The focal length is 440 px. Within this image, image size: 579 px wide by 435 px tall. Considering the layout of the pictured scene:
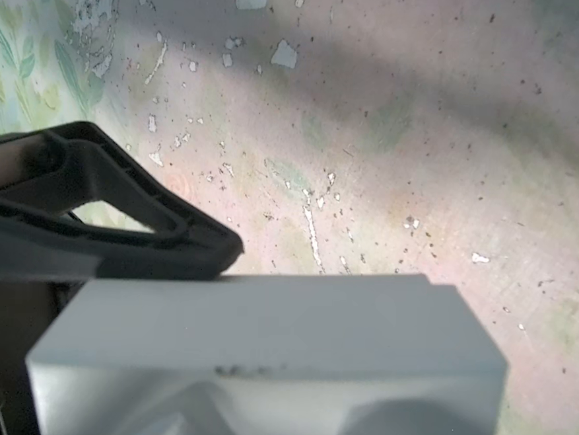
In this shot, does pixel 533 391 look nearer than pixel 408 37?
No

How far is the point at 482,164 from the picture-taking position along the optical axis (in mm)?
187

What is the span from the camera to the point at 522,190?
7.16 inches

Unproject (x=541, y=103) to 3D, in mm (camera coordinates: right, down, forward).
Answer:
(91, -39, 168)

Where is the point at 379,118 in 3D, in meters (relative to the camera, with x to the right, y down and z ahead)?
(0.040, -0.043, 0.207)

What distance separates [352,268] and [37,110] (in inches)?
14.01

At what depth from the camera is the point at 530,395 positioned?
20.8 centimetres

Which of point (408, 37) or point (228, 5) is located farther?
point (228, 5)

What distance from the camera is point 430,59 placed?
0.606 feet

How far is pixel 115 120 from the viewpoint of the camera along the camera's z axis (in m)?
0.336

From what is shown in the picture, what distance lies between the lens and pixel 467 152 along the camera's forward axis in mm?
189

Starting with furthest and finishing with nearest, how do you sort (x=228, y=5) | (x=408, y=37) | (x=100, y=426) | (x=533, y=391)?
(x=228, y=5) → (x=533, y=391) → (x=408, y=37) → (x=100, y=426)

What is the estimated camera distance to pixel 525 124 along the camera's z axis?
173 millimetres

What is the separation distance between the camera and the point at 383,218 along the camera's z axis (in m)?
0.223

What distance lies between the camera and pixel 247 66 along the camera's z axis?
241 mm

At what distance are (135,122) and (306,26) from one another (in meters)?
0.164

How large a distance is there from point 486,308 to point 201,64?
0.194 meters

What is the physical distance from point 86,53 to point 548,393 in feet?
1.156

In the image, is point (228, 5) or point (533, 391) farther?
point (228, 5)

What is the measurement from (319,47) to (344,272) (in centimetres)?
11.1

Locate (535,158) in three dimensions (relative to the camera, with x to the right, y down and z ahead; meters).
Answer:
(0.091, -0.021, 0.175)

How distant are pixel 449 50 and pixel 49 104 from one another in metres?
0.363

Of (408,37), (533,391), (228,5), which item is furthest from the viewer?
(228,5)
